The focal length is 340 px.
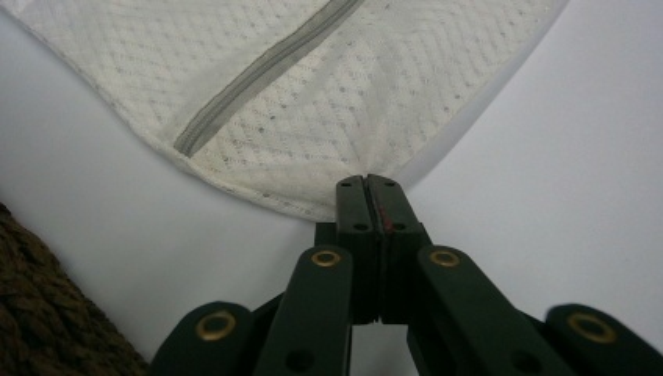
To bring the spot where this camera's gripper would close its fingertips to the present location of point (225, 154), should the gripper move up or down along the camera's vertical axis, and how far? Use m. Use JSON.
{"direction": "up", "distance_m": 0.020}

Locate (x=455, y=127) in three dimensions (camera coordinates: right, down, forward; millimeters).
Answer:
(47, -23, 129)

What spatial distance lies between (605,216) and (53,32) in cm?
23.5

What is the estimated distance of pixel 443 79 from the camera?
0.444 feet

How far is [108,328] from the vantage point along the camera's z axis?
0.097m

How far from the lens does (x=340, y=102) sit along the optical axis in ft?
0.429

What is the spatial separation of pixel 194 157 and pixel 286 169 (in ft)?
0.125

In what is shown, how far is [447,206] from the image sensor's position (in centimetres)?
11.7

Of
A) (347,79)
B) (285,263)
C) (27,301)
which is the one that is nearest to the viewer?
(27,301)

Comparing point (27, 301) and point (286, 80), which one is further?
point (286, 80)

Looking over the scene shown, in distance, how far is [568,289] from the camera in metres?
0.105

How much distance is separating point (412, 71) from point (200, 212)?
9.8 cm

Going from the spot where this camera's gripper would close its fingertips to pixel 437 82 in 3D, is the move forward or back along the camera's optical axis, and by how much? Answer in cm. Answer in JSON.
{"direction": "forward", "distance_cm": 2.1}

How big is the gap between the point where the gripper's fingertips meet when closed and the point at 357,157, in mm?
18

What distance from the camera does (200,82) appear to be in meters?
0.140

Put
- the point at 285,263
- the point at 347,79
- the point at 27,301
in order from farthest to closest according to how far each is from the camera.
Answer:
the point at 347,79 > the point at 285,263 > the point at 27,301

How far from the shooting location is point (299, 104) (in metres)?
0.131

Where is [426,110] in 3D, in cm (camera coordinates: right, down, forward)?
(3.6, -3.0, 13.1)

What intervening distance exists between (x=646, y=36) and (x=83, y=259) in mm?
233

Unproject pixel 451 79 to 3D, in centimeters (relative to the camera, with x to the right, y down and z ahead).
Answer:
(4.8, -4.4, 13.5)

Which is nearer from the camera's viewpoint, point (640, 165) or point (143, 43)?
point (640, 165)

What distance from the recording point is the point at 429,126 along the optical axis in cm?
12.9

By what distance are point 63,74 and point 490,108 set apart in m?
0.182

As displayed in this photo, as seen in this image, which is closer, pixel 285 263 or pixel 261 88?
pixel 285 263

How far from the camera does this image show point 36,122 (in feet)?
0.460

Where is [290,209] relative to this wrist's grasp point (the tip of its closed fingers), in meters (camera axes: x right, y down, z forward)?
(-0.024, 0.000, 0.001)

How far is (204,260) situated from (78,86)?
0.100 meters
